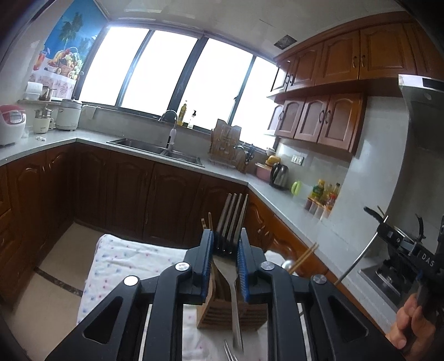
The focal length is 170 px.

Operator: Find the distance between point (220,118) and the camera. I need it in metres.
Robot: 1.50 m
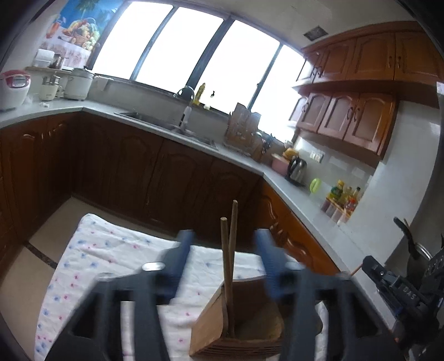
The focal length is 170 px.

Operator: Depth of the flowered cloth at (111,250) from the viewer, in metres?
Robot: 0.26 m
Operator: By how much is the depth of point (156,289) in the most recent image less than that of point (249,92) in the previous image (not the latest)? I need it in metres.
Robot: 1.50 m
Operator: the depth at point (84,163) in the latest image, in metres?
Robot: 0.95 m
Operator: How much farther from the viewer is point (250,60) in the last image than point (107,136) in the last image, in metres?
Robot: 0.38 m
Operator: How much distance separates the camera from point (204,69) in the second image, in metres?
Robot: 1.31 m
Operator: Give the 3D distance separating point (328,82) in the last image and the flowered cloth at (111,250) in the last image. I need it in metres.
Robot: 1.64 m
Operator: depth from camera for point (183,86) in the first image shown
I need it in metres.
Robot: 1.50 m
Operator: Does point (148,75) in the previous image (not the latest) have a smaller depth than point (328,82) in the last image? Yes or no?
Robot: No
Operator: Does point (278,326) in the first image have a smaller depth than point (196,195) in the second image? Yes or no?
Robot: Yes
